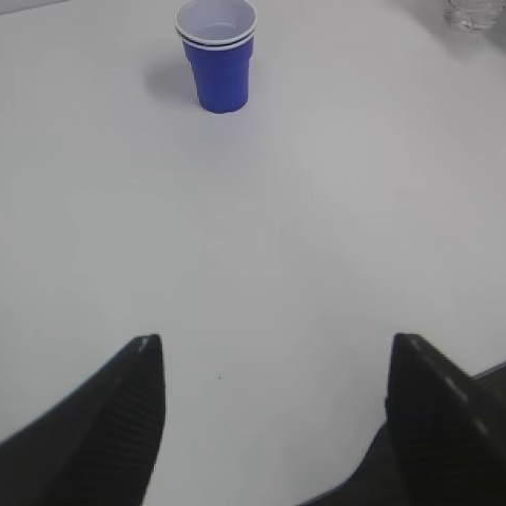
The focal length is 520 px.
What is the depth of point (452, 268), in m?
0.409
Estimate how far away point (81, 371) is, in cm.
36.1
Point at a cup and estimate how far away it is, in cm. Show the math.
Location: (218, 63)
Edges: (186, 56), (251, 56)
Span in the image = 251 - 186 = 65 px
Physical span ≈ 5.8 cm
Distance = focal length × physical span / span in the image = 520 × 5.8 / 65 = 46.4 cm
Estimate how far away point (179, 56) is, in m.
0.560
